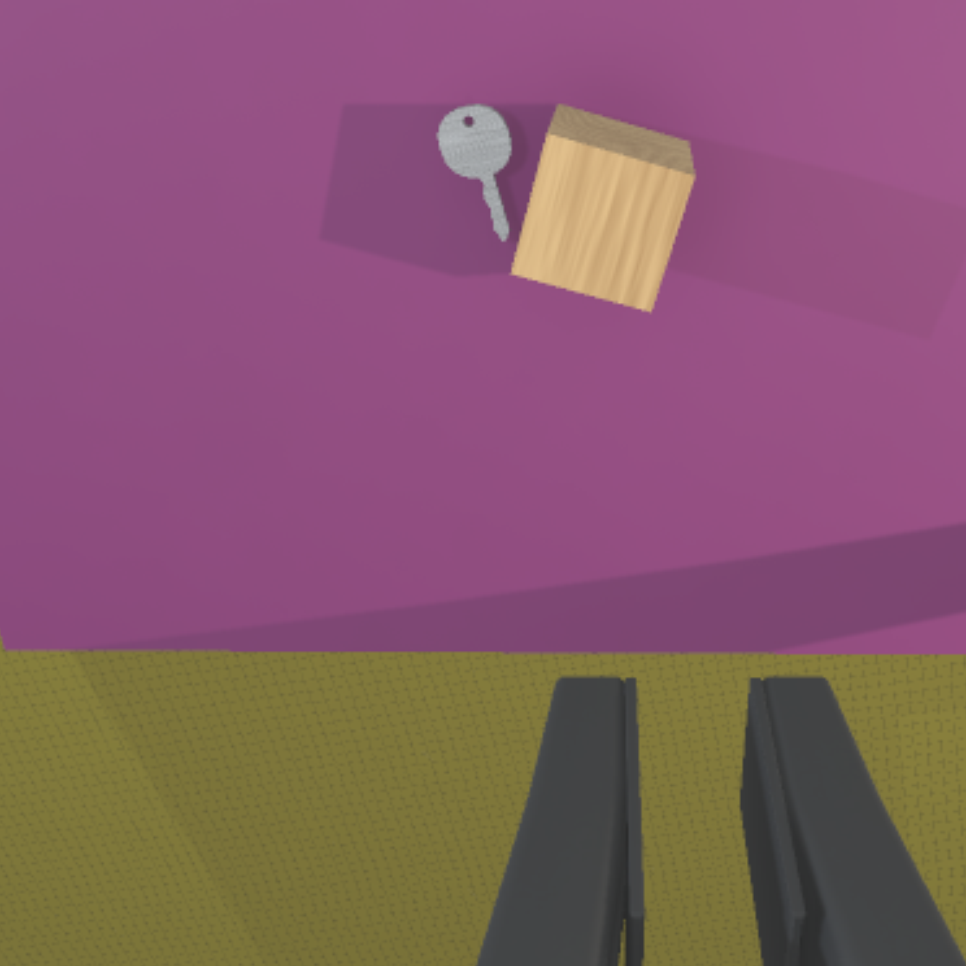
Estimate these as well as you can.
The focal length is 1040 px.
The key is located 285 millimeters from the end effector's fingertips.
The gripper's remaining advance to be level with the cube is 233 millimeters.
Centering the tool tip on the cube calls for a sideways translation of 11 millimeters to the left.
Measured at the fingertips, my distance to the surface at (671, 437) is 304 millimeters.
